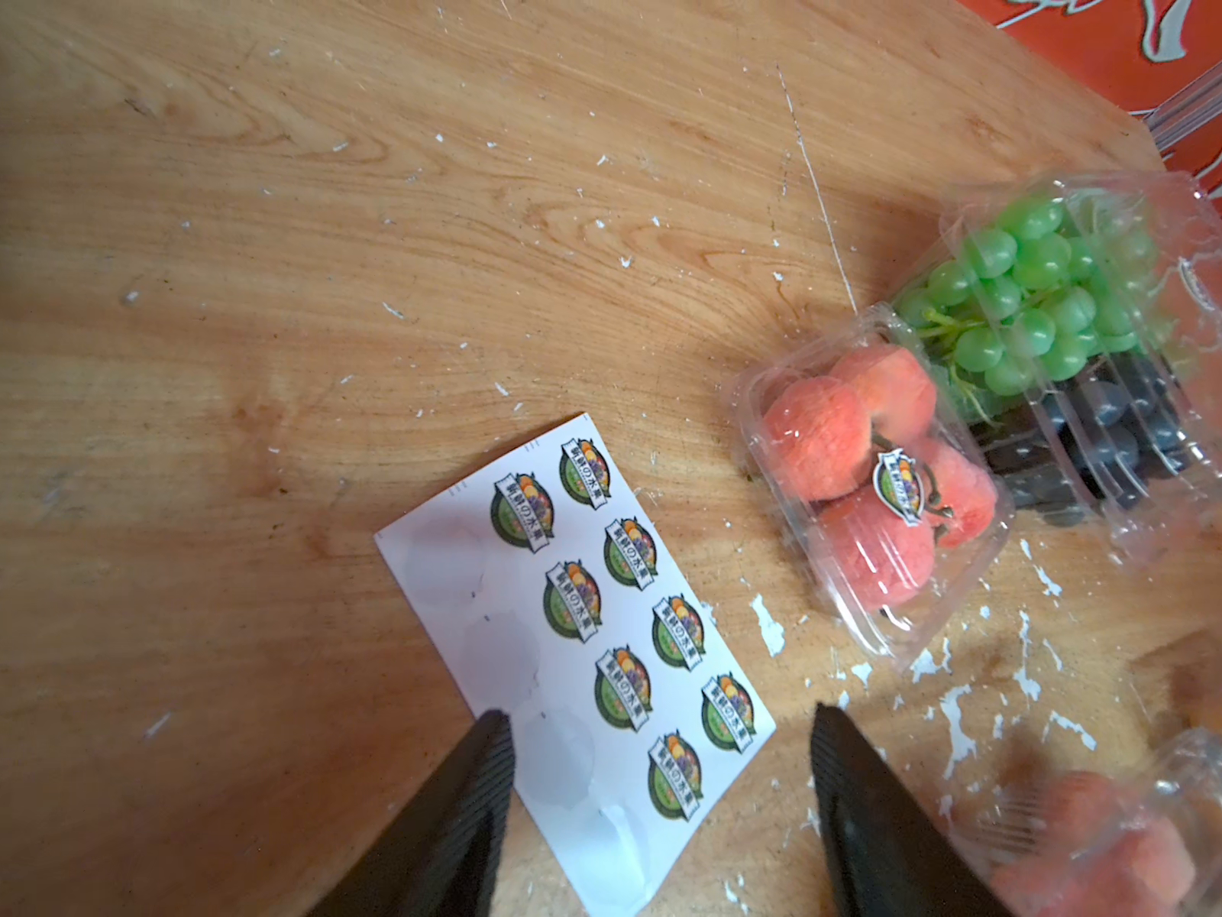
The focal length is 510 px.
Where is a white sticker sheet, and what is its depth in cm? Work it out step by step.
Position in the image: (553, 600)
Edges: (477, 470), (691, 835)
Span in pixels = √((691 − 477)² + (835 − 470)²) = 423 px
Physical span ≈ 12.0 cm
Distance from the camera = focal length × physical span / span in pixels = 510 × 12.0 / 423 = 14.5 cm
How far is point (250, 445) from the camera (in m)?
0.135
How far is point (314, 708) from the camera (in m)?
0.125
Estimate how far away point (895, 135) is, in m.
0.335
